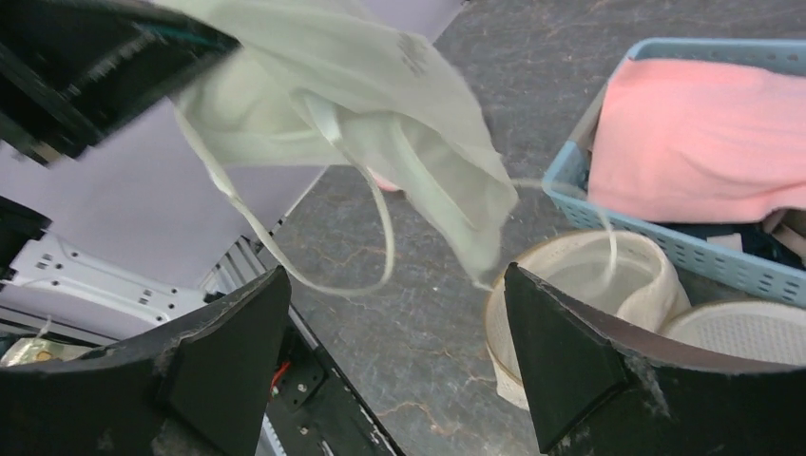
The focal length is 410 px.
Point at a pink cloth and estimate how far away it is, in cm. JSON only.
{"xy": [698, 161], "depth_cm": 34.8}
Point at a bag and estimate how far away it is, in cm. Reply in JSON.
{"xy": [336, 92], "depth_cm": 21.0}
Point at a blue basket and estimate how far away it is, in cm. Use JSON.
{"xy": [762, 277], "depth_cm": 31.1}
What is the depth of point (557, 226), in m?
0.478
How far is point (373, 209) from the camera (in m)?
0.663
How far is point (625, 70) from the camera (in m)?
0.407
